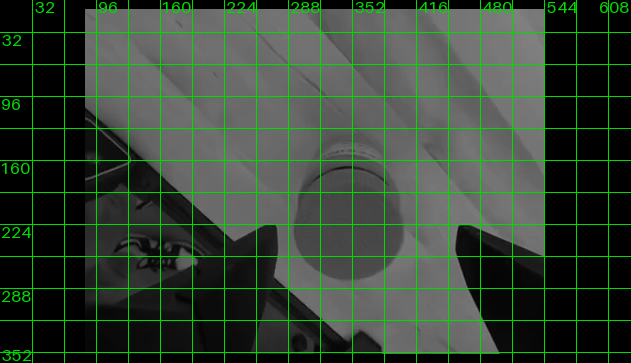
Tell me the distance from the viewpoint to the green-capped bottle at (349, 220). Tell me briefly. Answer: The estimated depth of the green-capped bottle at (349, 220) from the camera is 12.1cm.
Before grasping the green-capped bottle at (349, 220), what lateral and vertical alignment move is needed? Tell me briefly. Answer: To aim the arm at the green-capped bottle at (349, 220), jog it 0.7cm left and 0.0cm up.
